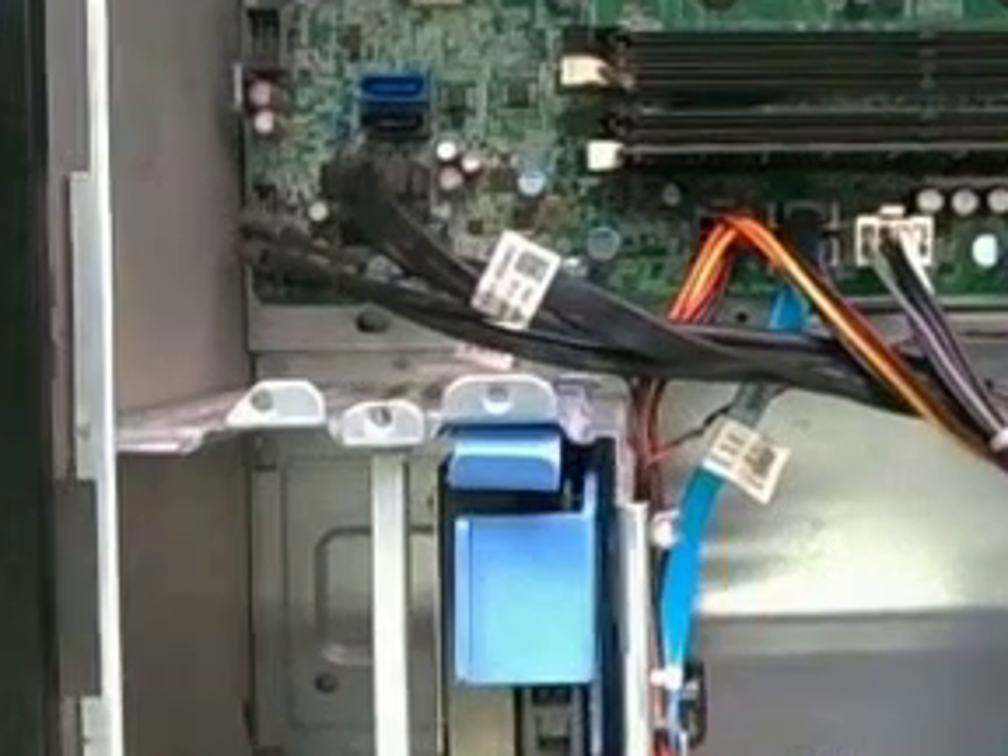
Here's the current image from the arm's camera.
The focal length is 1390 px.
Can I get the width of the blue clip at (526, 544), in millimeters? The blue clip at (526, 544) is approximately 23 millimetres in width.
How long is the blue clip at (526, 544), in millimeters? Tip to tip, the blue clip at (526, 544) measures about 40 millimetres.
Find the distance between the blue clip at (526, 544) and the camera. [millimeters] The camera sees the blue clip at (526, 544) at a depth of 215 millimetres.
